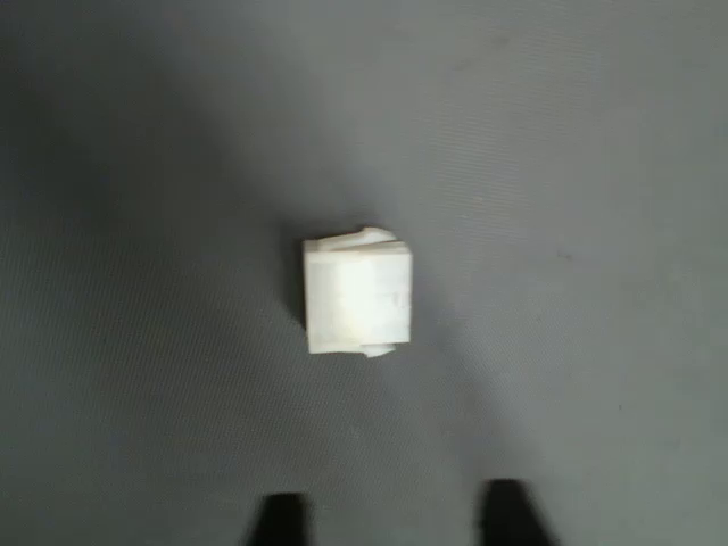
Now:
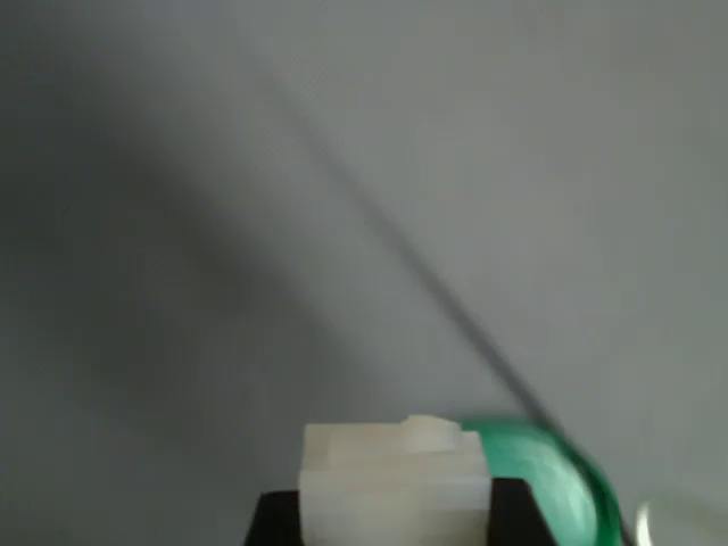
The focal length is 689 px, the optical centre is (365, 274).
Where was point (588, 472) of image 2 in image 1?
out of view
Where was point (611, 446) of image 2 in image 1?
out of view
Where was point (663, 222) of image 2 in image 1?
[652, 452]
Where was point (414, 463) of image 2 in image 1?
moved
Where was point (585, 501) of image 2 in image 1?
out of view
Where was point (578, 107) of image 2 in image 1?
[585, 343]
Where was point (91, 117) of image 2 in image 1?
[129, 307]
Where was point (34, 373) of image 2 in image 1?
[36, 521]
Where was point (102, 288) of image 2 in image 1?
[112, 454]
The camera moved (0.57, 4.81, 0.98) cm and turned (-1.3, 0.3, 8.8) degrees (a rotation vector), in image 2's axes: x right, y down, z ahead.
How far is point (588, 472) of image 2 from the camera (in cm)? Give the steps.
Match in image 1: out of view, so can't triangulate
Depth ≈ 21.2 cm
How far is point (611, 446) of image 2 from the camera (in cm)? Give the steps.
Match in image 1: out of view, so can't triangulate
Depth ≈ 21.5 cm
